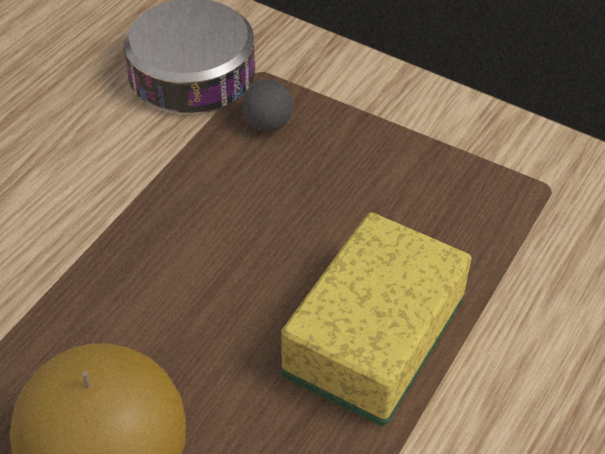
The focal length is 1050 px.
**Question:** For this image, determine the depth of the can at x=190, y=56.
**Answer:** Roughly 0.671 m from the viewpoint.

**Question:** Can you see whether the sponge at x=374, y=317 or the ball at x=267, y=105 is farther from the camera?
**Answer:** The ball is farther.

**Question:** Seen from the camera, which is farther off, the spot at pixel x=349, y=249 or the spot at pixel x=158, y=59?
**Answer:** That's the spot at pixel x=158, y=59.

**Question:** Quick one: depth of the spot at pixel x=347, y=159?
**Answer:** 0.660 m or so.

